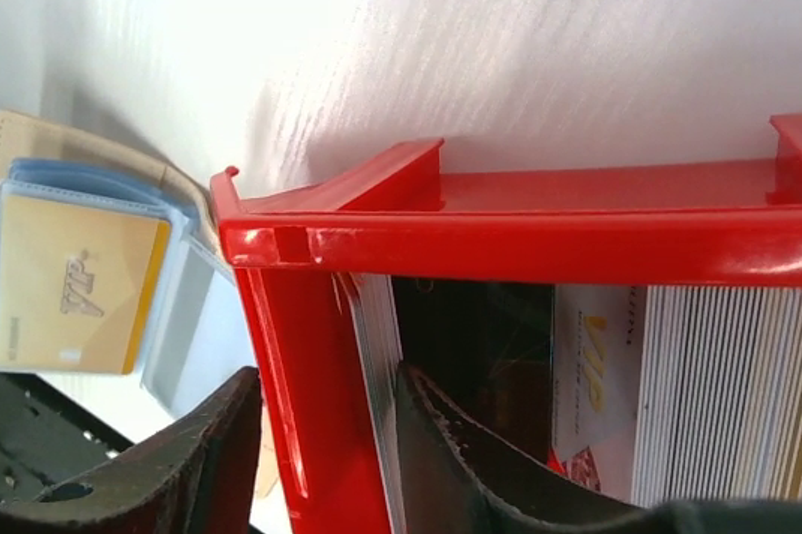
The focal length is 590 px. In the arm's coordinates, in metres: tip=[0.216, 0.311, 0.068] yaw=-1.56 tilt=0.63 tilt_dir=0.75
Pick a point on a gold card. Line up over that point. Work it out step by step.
Gold card: pixel (78, 269)
Going straight down, the gripper lands at: (328, 377)
Error right in the image ≈ -0.116 m
Error up in the image ≈ -0.001 m
Image right, in the arm's axes = (cos(yaw), sin(yaw)) = (cos(-1.56), sin(-1.56)) = (0.011, -1.000)
Image up, in the arm's axes = (-sin(yaw), cos(yaw)) = (1.000, 0.011)
Move = error right * image right + error up * image up = -0.116 * (0.011, -1.000) + (-0.001) * (1.000, 0.011) = (-0.002, 0.116) m
New position = tip + move = (0.216, 0.311) + (-0.002, 0.116) = (0.214, 0.427) m
Distance to move = sqrt((-0.002)^2 + 0.116^2) = 0.116 m
Lined up to begin with (within 0.02 m)? 0.116 >= 0.02, so no
